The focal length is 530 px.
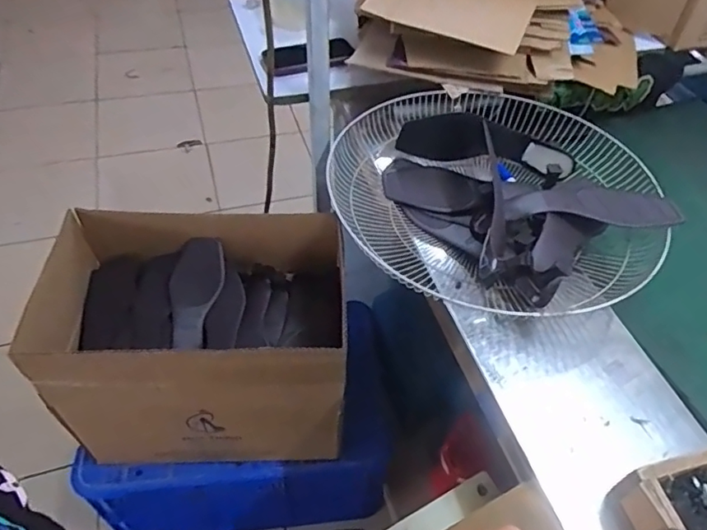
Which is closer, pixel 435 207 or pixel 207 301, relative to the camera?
pixel 435 207

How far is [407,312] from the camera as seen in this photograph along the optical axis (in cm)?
125.0

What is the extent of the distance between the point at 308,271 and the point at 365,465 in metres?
0.386

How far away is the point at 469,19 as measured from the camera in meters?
0.845

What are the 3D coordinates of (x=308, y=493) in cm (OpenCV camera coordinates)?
(-8.8, 44.8, 105.0)

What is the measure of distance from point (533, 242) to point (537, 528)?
0.324 metres

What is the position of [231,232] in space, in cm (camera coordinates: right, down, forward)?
(-21.4, -5.8, 95.2)

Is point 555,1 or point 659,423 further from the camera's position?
point 555,1

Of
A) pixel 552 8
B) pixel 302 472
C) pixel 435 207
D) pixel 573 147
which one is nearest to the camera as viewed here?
pixel 435 207

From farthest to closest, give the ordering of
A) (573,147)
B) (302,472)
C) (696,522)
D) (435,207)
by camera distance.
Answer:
(302,472), (573,147), (435,207), (696,522)

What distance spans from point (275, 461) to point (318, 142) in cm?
59.2

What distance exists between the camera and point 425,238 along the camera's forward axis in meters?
0.698

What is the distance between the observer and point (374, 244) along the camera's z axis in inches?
26.83

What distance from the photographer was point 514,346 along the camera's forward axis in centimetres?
60.1

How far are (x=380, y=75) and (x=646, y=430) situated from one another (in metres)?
0.662

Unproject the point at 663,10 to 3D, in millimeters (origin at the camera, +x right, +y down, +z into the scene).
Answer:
(643, -528, 1073)

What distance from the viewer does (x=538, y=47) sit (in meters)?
0.862

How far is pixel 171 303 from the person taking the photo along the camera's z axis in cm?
93.5

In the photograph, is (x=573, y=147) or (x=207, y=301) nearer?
(x=573, y=147)

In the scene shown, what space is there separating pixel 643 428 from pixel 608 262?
0.213 metres

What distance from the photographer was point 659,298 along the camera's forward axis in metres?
0.693

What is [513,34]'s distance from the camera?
2.663ft

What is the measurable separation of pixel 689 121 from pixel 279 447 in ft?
3.324
